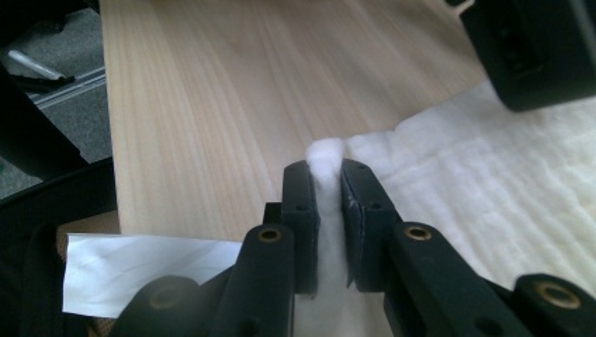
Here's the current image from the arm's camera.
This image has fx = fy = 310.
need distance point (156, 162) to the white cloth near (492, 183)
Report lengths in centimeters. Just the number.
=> 12.8
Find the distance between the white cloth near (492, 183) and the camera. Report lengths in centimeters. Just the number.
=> 9.3
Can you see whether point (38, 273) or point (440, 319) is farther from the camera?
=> point (38, 273)
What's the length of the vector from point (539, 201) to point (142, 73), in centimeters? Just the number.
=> 18.0
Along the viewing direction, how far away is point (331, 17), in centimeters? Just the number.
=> 16.0
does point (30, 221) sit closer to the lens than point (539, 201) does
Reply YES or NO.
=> NO.
